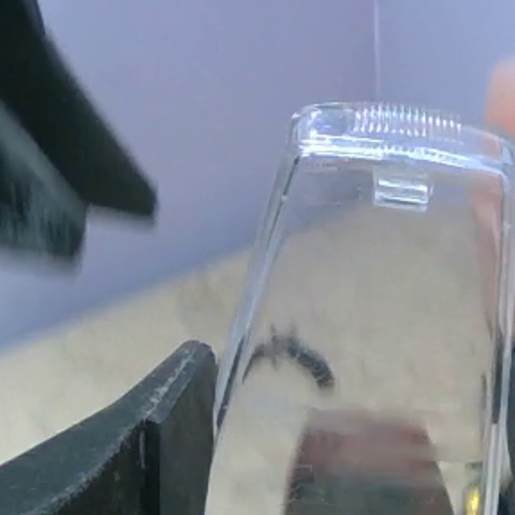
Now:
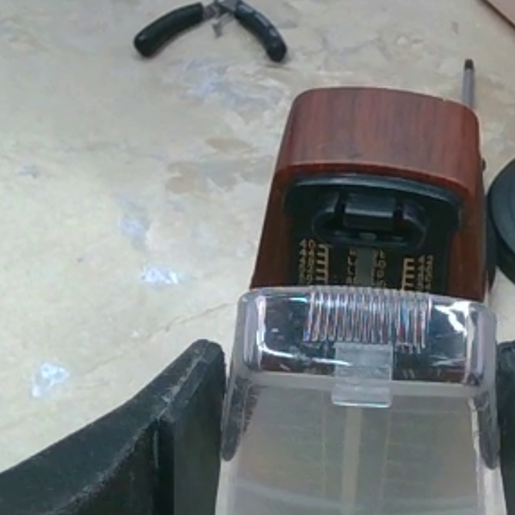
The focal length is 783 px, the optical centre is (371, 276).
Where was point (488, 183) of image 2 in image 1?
hidden
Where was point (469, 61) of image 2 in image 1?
hidden
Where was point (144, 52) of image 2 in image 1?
hidden
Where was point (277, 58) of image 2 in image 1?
[323, 382]
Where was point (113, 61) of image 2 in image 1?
hidden
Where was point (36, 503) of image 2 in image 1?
on the gripper
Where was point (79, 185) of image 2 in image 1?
hidden
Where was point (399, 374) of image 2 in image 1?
moved
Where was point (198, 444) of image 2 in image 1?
on the gripper
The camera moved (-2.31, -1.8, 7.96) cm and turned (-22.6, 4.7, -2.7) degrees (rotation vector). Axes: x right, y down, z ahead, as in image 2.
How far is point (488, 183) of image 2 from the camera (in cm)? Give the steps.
In image 1: hidden, so can't triangulate
Depth ~ 42.2 cm
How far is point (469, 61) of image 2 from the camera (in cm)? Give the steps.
In image 1: hidden, so can't triangulate
Depth ~ 48.3 cm
